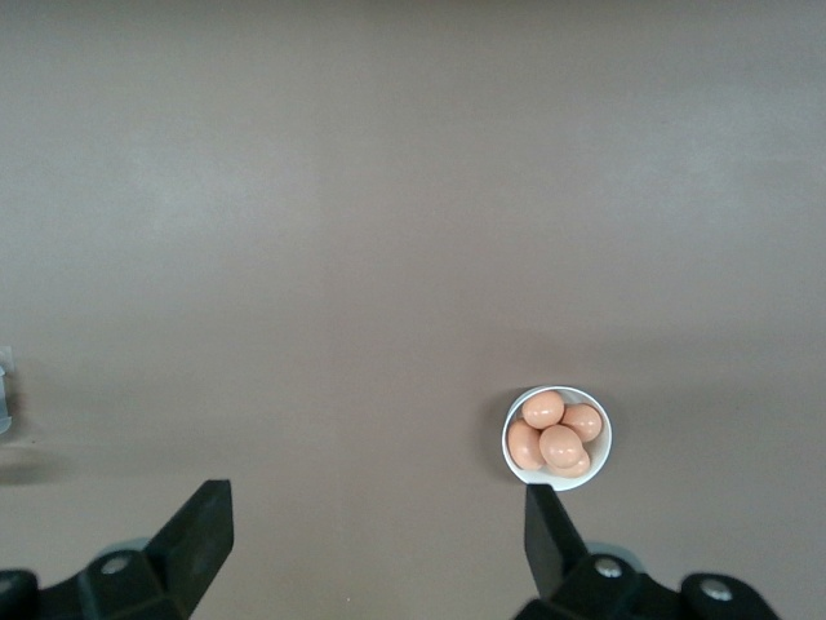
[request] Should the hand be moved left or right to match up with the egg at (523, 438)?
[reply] right
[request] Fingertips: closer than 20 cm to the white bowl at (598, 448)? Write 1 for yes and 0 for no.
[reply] 0
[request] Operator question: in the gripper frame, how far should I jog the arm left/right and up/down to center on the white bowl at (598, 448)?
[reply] right: 21.3 cm, down: 13.3 cm
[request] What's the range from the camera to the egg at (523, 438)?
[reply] 54.1 cm
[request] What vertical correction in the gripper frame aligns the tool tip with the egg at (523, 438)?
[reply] down: 12.0 cm
